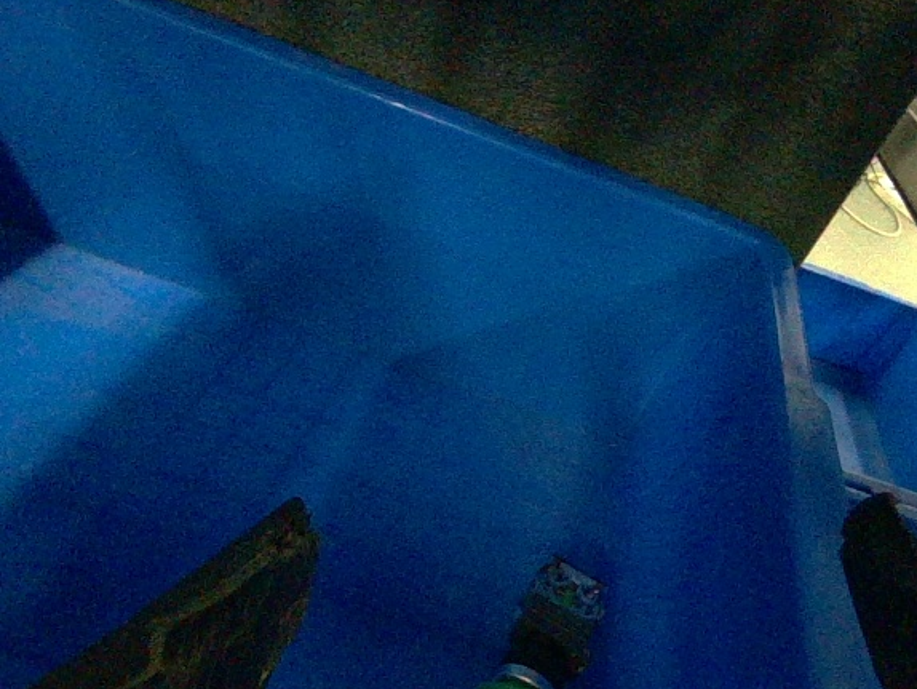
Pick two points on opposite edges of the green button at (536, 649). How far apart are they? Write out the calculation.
Actual span ≈ 3.6 cm
Edges: (509, 636), (582, 672)
Apparent span = √((582 − 509)² + (672 − 636)²) = 81 px
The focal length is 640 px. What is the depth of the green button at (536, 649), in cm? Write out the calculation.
Depth = focal length × actual span / apparent span = 640 × 3.6 / 81 = 28.4 cm
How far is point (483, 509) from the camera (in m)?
0.347
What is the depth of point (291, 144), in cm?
31.4
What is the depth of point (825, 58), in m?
0.263
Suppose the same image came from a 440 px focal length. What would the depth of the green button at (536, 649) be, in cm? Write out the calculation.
Depth = focal length × actual span / apparent span = 440 × 3.6 / 81 = 19.6 cm
